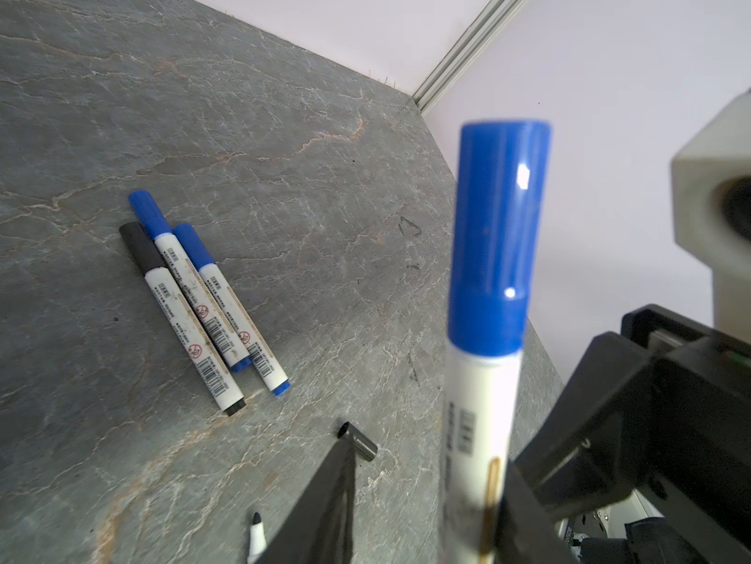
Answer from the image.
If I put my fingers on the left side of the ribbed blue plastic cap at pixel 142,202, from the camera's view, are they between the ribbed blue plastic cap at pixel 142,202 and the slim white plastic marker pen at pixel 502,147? no
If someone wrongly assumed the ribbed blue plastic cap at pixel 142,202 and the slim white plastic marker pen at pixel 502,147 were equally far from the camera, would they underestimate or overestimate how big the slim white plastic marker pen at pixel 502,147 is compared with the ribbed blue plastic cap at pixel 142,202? overestimate
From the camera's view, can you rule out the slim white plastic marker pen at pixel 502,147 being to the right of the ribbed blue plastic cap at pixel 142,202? no
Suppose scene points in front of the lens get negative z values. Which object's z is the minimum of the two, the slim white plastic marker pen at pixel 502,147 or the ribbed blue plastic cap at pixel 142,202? the ribbed blue plastic cap
